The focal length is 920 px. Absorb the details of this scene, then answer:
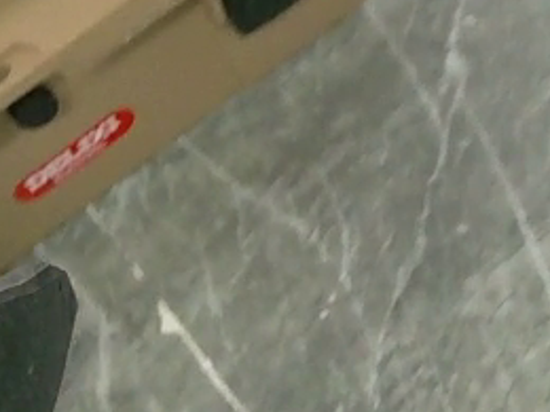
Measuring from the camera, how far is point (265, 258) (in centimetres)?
54.3

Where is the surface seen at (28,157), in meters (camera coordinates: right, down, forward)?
(-0.127, -0.026, 0.493)

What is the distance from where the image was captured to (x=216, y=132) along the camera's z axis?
22.88 inches

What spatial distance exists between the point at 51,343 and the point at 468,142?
1.404ft

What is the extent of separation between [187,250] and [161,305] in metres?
0.036

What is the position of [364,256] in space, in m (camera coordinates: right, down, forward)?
(0.053, 0.029, 0.530)

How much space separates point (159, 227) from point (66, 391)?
109mm

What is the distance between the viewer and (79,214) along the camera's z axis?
582mm

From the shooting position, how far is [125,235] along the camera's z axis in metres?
0.570

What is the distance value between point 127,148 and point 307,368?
0.547 ft

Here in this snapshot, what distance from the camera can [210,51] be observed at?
523 millimetres

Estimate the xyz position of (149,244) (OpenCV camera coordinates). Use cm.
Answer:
(-7.4, 2.3, 56.4)

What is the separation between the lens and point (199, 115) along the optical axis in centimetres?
57.0

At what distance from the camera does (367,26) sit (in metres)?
0.586

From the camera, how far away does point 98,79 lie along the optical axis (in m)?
0.479

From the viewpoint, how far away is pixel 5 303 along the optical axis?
128 mm

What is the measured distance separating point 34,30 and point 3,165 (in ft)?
0.333
